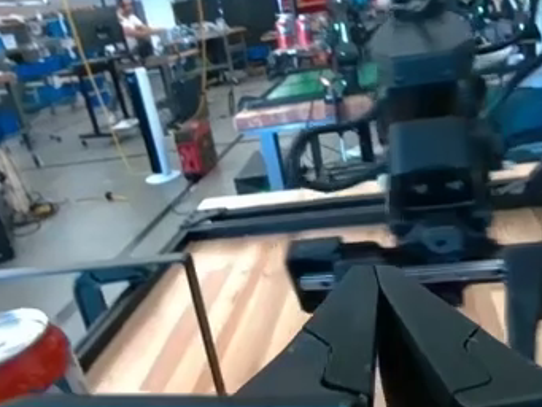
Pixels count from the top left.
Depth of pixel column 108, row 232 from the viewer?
336.6 centimetres
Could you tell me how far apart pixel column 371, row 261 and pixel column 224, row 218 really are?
56.7 centimetres
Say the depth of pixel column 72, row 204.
408.5 centimetres
